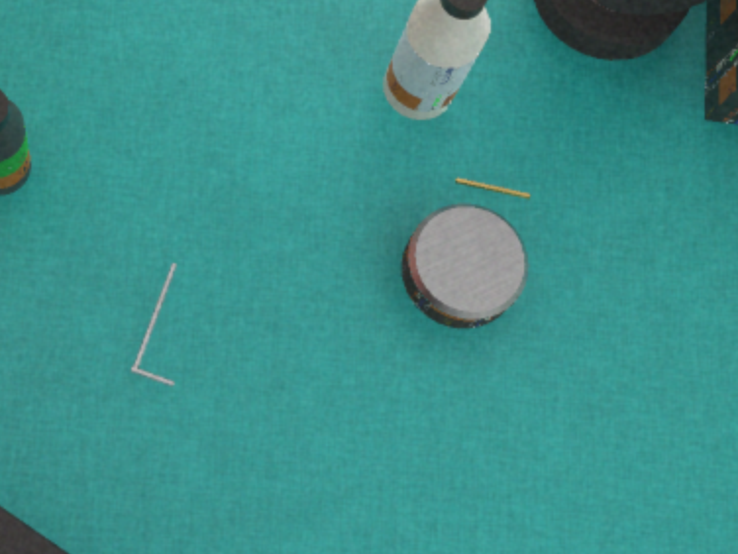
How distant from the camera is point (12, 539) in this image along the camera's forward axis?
2.941 ft

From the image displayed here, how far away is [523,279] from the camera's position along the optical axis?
985mm

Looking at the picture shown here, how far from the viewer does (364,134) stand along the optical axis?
3.389ft

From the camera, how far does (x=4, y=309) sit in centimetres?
94.8

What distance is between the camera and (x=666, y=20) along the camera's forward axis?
106.3 cm

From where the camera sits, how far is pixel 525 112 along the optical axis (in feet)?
3.479
